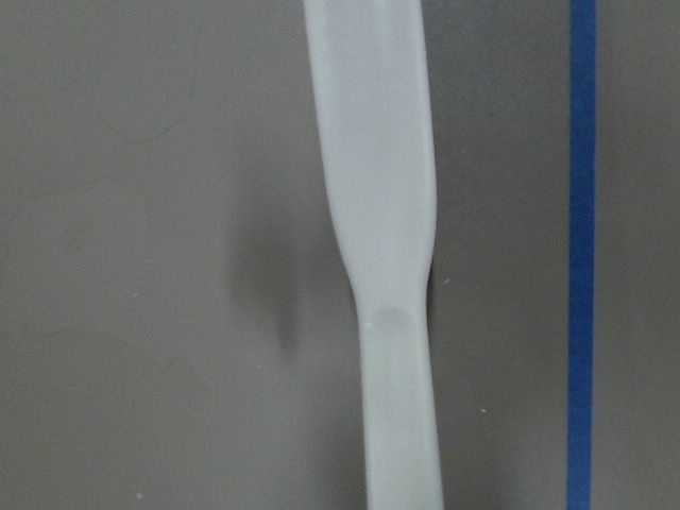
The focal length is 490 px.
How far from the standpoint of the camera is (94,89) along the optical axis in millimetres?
244

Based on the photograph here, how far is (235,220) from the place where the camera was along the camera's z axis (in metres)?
0.237

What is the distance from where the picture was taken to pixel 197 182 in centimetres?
23.9

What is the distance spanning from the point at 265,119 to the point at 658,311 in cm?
19.4

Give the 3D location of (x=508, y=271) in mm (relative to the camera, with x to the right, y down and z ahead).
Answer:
(74, 8, 219)

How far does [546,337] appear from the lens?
0.218 meters

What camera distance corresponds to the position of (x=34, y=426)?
0.263 m

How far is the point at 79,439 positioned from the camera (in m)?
0.259

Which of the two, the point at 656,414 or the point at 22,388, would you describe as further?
the point at 22,388

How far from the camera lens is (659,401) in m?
0.213

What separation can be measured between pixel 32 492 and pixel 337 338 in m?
0.192

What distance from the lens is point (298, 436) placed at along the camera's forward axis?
239mm

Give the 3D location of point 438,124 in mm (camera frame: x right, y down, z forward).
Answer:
(43, -57, 219)

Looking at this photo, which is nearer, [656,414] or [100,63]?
[656,414]

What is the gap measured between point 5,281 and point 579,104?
294 mm

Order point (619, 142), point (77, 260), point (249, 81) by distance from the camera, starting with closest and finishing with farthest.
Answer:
point (619, 142), point (249, 81), point (77, 260)

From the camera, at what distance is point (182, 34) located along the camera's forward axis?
0.235 metres

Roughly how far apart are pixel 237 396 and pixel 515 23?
0.214 meters

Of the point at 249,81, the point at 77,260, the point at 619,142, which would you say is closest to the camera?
the point at 619,142

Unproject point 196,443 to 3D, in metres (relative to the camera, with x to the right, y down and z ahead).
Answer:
(-0.073, 0.096, 0.248)

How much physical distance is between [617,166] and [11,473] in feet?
1.124

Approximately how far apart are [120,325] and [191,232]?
62 mm

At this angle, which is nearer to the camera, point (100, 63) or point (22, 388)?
point (100, 63)
